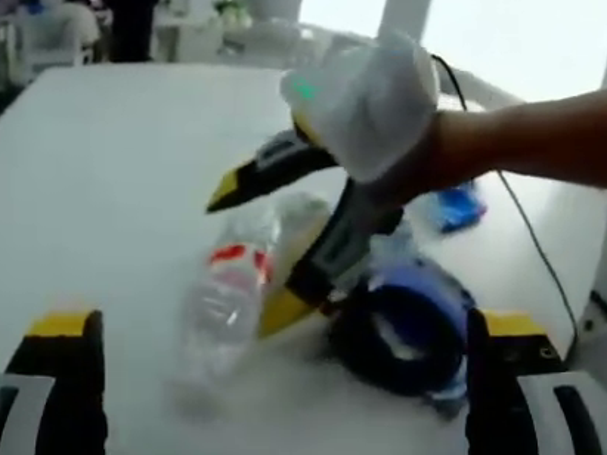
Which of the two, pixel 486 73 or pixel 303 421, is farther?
pixel 486 73

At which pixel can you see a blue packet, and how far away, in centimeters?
(458, 207), 45.5 centimeters

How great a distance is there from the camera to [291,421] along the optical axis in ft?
0.609

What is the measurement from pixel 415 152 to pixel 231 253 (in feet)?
0.471

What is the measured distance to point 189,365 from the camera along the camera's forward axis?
0.197 metres

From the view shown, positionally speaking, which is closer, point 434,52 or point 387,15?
point 434,52

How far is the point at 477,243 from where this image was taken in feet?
1.358

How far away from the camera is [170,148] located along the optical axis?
1.416 feet

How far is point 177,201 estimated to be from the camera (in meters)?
0.340

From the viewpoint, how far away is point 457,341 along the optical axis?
24.5 cm

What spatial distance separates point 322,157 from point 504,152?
0.131 metres

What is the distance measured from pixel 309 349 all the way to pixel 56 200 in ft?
1.035

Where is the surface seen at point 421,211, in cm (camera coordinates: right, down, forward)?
(17.6, -1.9, 44.5)

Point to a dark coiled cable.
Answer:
(396, 331)

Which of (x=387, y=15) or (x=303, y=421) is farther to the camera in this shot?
(x=387, y=15)

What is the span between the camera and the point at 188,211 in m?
0.330

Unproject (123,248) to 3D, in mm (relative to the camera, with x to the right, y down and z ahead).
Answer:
(-169, 25, 263)

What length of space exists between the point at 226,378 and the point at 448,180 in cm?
20.4

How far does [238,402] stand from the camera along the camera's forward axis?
7.41 inches
